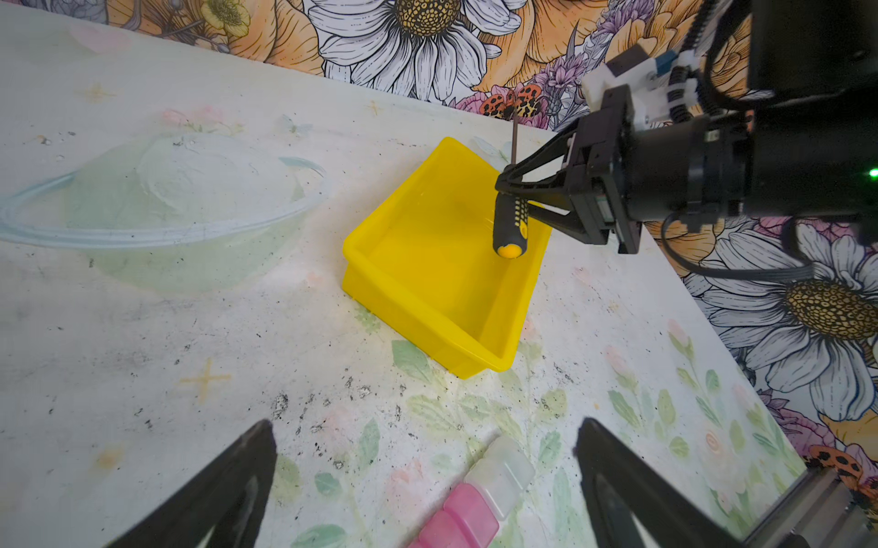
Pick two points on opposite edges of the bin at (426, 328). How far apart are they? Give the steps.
True size: about 17.4 cm
Opposite edges: (383, 203), (527, 311)
Apparent size = sqrt((527 - 383)^2 + (311 - 203)^2) = 180 px
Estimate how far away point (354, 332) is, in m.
0.29
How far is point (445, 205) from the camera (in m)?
0.43
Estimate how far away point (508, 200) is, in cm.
25.5
